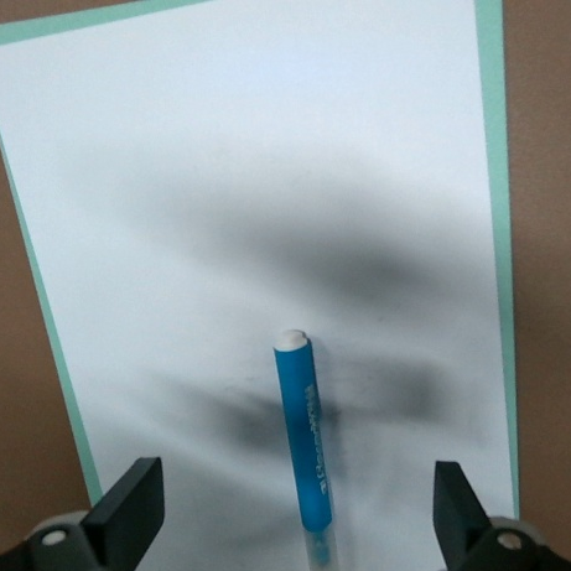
To point right at the marker @ (x=291, y=349), I need to shift 8 millimetres to the left and 32 millimetres up.
The marker @ (x=291, y=349) lies ahead of the gripper tips, along the gripper axis, by 52 millimetres.
